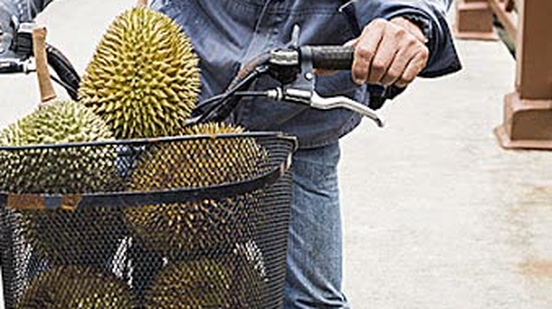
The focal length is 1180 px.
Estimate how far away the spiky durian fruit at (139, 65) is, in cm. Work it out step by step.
Endpoints: (139, 6), (139, 139)
Actual size ≈ 21.9 cm
Size in the image = 139 − 6 = 133 px
Distance from the camera = focal length × actual size / size in the image = 1180 × 21.9 / 133 = 194.3 cm
